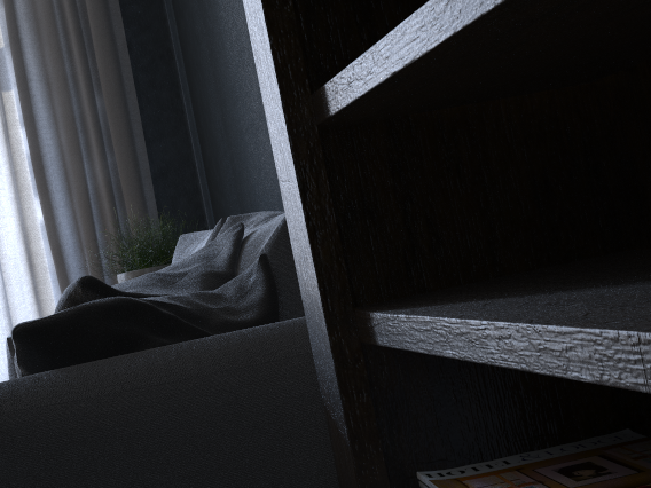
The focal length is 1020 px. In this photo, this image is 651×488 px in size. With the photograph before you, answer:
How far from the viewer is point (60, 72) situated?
14.0ft

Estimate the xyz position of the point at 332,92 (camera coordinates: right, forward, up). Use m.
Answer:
(0.01, 0.99, 0.15)

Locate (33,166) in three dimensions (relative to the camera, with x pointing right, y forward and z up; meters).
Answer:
(-1.24, 4.23, 0.33)

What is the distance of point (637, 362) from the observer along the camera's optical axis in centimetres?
56

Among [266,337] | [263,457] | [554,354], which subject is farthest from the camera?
[266,337]

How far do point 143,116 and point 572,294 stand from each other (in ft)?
12.9

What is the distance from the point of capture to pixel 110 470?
1.12m

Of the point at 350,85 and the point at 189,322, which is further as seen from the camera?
the point at 189,322

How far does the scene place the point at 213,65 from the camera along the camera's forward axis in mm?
3749

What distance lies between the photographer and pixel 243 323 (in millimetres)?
1490

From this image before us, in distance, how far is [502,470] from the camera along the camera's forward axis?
0.98 meters

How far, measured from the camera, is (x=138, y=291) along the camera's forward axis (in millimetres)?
1626

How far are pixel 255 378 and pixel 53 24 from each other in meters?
3.44

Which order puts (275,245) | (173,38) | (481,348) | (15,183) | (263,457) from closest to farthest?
(481,348) < (263,457) < (275,245) < (15,183) < (173,38)

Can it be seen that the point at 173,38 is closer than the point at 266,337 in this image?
No

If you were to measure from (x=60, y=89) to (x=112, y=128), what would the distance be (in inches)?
11.0

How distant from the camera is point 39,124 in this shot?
4.25m

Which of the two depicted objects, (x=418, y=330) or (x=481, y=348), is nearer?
(x=481, y=348)

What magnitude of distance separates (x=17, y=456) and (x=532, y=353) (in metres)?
0.65

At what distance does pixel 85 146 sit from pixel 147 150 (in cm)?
34

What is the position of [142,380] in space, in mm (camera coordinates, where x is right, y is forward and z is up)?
(-215, 1186, -161)

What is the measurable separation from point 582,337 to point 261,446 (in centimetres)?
63

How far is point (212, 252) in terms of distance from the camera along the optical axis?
1.89 m
